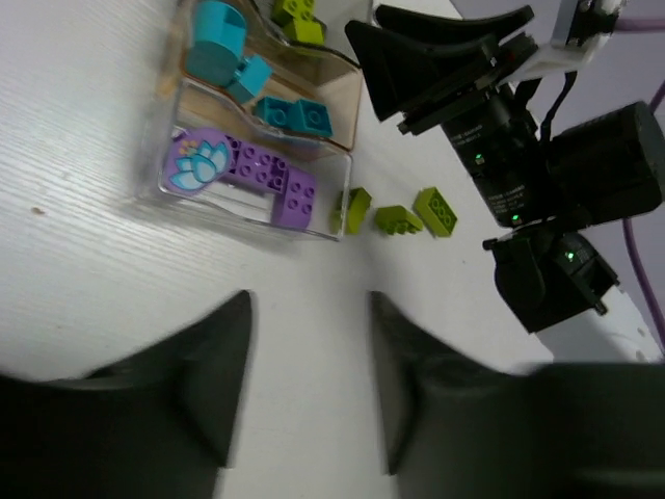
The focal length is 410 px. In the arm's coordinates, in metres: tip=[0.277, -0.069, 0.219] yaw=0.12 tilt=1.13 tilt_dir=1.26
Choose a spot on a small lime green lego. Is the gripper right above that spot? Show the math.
Small lime green lego: at (430, 205)
Going straight down, the gripper lands at: (134, 290)
Error right in the image ≈ 0.338 m
Error up in the image ≈ 0.105 m
Image right, in the arm's axes = (cos(yaw), sin(yaw)) = (cos(0.12), sin(0.12)) = (0.993, 0.120)
Image up, in the arm's axes = (-sin(yaw), cos(yaw)) = (-0.120, 0.993)
Move = error right · image right + error up · image up = 0.338 · (0.993, 0.120) + 0.105 · (-0.120, 0.993) = (0.323, 0.145) m
Goal = tip + move = (0.277, -0.069) + (0.323, 0.145) = (0.600, 0.076) m
Length of the move = √(0.323² + 0.145²) = 0.354 m
Lined up (within 0.02 m)? 0.354 ≥ 0.02, so no
